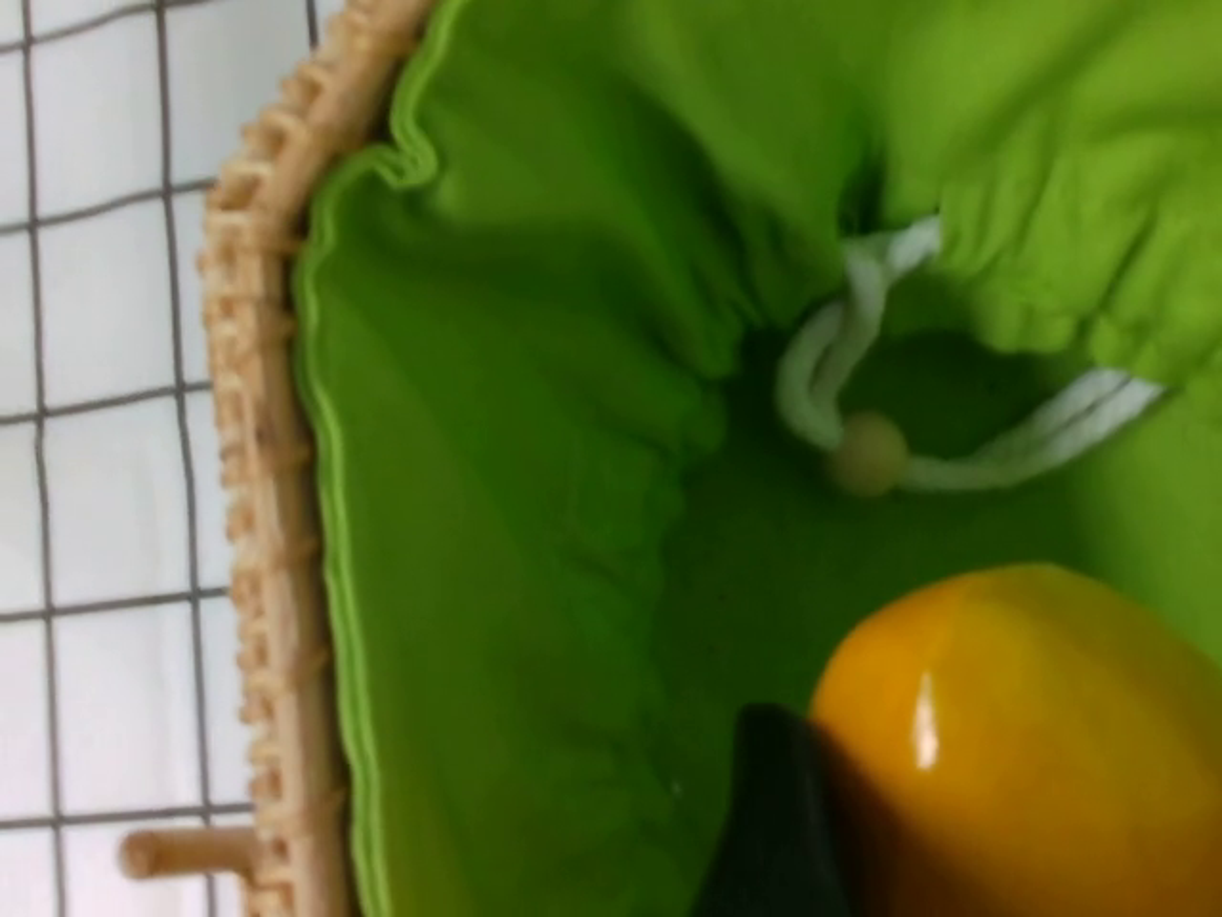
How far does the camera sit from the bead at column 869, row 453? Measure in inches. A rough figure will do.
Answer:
Close to 8in.
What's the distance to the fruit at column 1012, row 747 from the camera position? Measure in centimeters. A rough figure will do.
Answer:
Depth: 10cm.
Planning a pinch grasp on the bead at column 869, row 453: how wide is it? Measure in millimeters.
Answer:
Somewhere near 13mm.
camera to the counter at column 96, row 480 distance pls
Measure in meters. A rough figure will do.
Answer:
I'd say 0.28m.
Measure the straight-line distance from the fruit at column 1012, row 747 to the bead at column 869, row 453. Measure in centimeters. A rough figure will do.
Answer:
Around 10cm, point to point.
